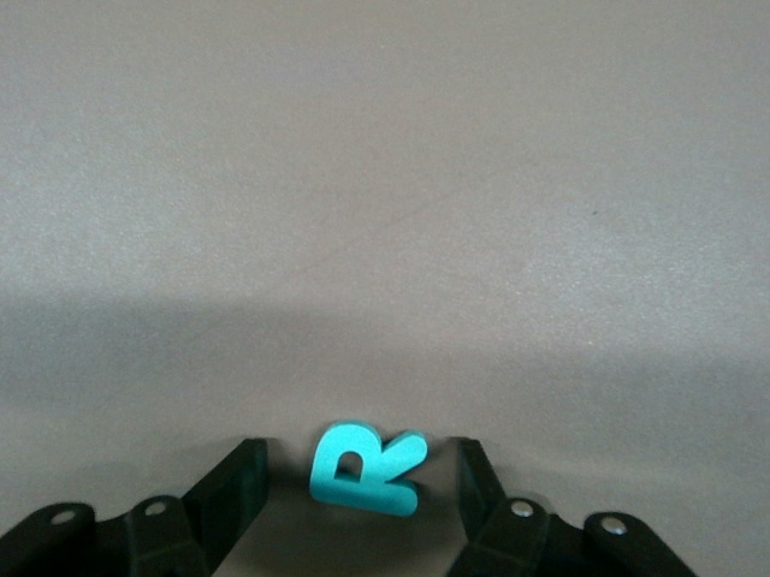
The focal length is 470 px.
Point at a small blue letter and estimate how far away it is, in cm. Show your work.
Pixel: (375, 492)
Opposite edges: (315, 456), (405, 473)
Size in pixels = √((405 - 315)² + (473 - 456)²) = 92 px
Actual size ≈ 2.8 cm
Depth = focal length · actual size / size in pixels = 470 · 2.8 / 92 = 14.3 cm
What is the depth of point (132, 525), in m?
0.104
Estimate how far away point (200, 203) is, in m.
0.151
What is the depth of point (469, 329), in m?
0.152
